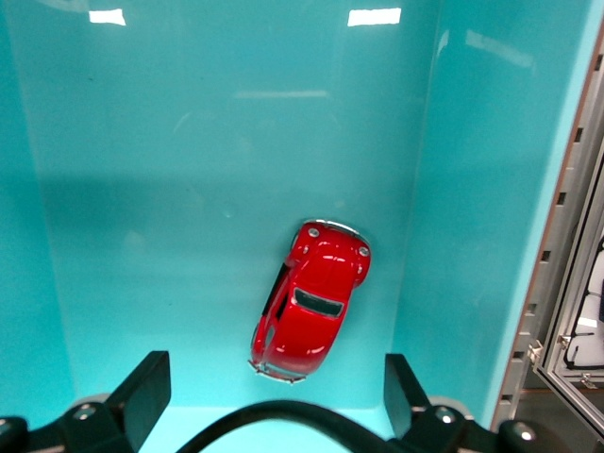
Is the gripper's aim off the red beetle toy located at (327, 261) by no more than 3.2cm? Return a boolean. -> False
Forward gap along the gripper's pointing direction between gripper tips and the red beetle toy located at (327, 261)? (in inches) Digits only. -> 2.1
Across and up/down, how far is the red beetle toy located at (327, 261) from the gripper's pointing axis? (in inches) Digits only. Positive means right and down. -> [1.0, -1.3]
